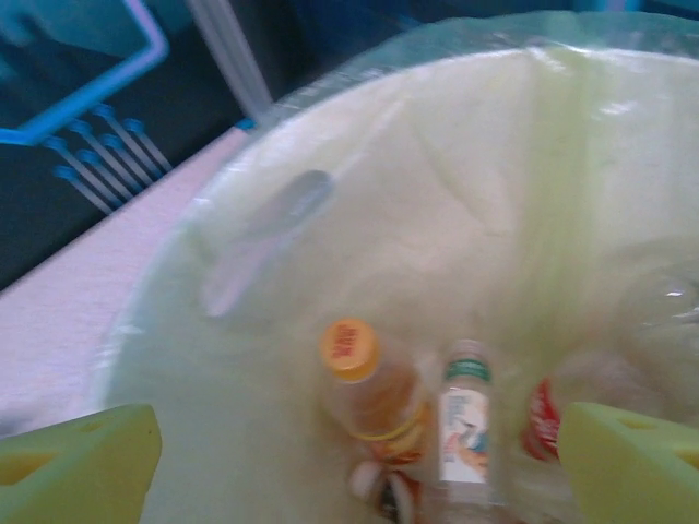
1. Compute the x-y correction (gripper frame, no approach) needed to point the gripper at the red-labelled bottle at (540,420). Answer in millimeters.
Right 125 mm, down 148 mm.
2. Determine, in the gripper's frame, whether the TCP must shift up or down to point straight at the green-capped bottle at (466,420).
Down.
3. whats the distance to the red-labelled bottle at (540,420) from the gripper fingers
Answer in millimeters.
241 mm.
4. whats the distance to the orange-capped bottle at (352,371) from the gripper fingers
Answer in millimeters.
142 mm.
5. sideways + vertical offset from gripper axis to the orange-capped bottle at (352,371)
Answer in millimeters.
Left 1 mm, down 82 mm.
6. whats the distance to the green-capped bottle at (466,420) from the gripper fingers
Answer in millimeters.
236 mm.
